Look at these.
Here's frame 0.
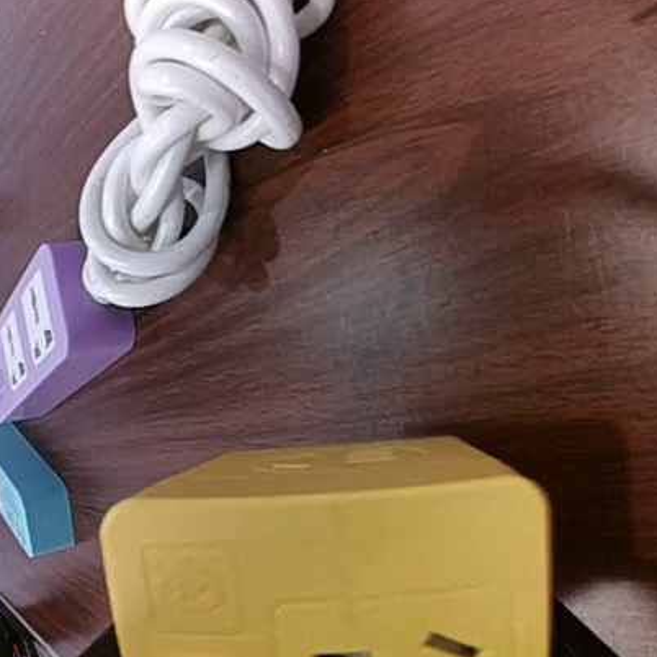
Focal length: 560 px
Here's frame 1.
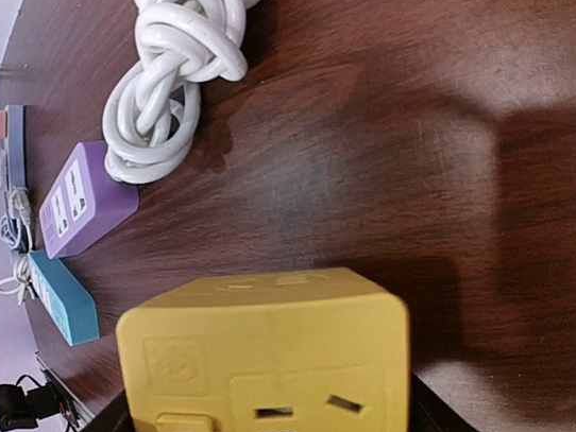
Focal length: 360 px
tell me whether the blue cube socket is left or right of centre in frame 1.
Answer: Left.
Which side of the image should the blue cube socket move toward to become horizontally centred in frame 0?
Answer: Right.
